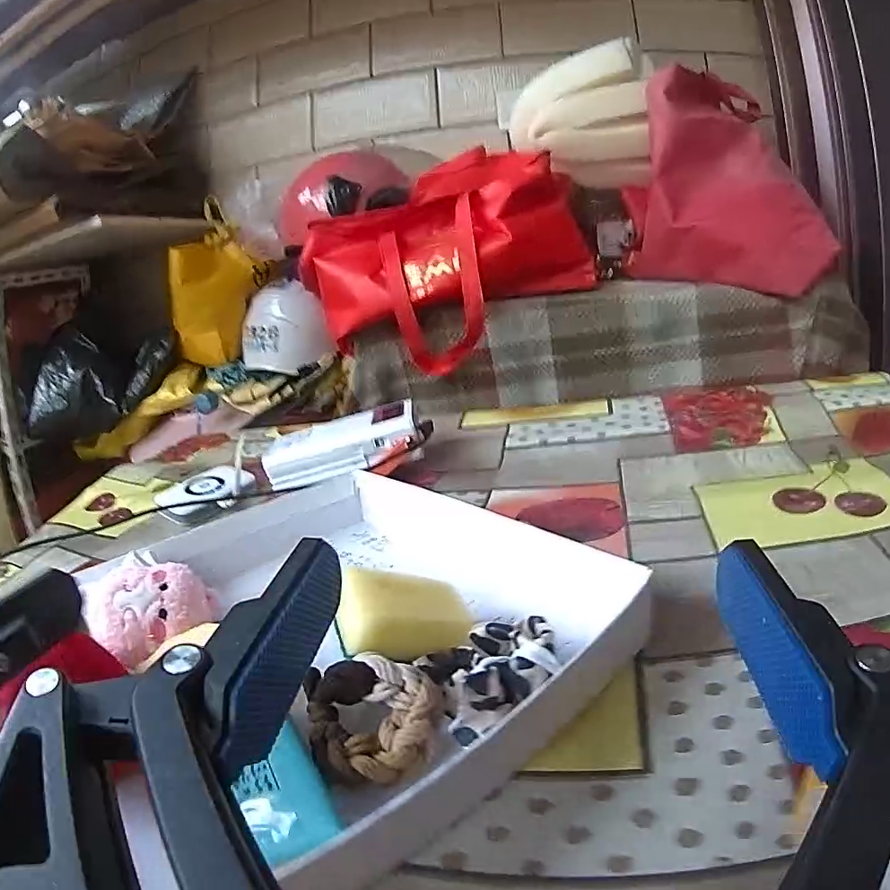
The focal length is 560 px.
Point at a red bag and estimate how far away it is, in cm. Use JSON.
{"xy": [486, 226], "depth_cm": 69.4}
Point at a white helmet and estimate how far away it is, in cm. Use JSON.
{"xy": [287, 335], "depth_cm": 84.8}
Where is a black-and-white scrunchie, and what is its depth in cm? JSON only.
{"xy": [506, 659], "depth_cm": 19.8}
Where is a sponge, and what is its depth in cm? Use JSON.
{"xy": [397, 615], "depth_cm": 22.0}
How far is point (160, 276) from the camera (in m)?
1.024
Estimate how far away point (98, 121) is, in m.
0.674
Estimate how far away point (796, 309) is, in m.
0.648
